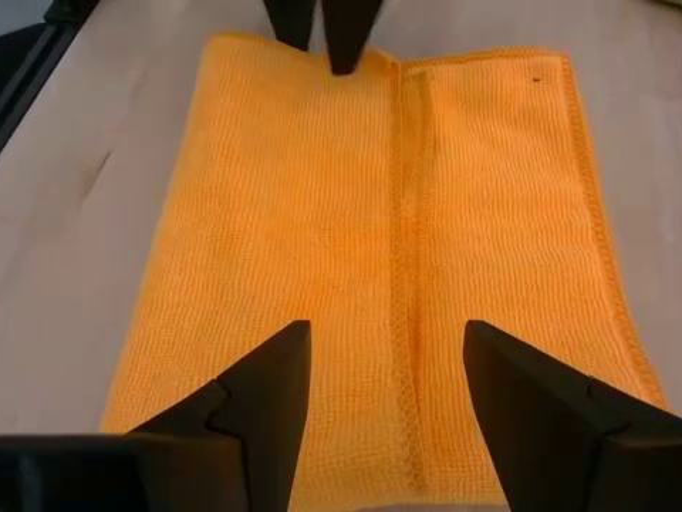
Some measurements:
quick q: point (441, 29) under 10 cm from the cam?
A) Yes B) No
Answer: B
I want to know how far point (154, 259) is from the camera.
A) 34.8 cm B) 19.6 cm
Answer: B
Estimate the camera's range to point (625, 404).
A) 3.8 cm B) 11.3 cm C) 6.6 cm D) 19.6 cm
Answer: C
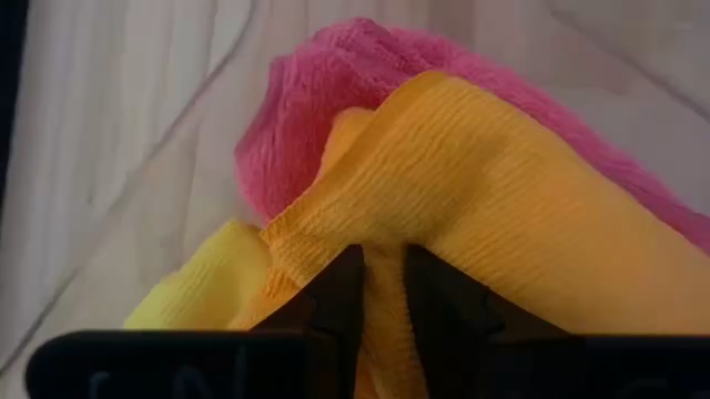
quick q: point (517, 26) under 12 cm from the cam?
A) Yes B) No
Answer: B
I want to know how far point (440, 333) is from the camera.
A) 23.1 cm B) 13.3 cm C) 7.6 cm
Answer: C
Estimate the camera's range to point (285, 317).
A) 6.3 cm B) 12.5 cm C) 17.7 cm D) 8.9 cm
Answer: A
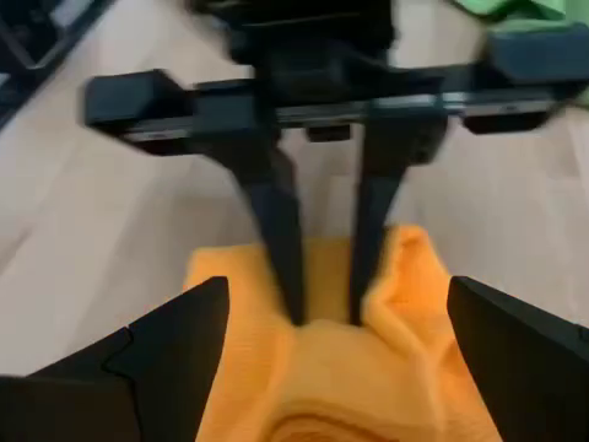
quick q: point (561, 262) under 9.3 cm from the cam?
A) Yes B) No
Answer: B
I want to know how far point (66, 244) is from the camera.
A) 10.3 cm B) 19.3 cm
Answer: B
Estimate the camera's range to point (560, 330).
A) 7.2 cm B) 10.9 cm
Answer: A
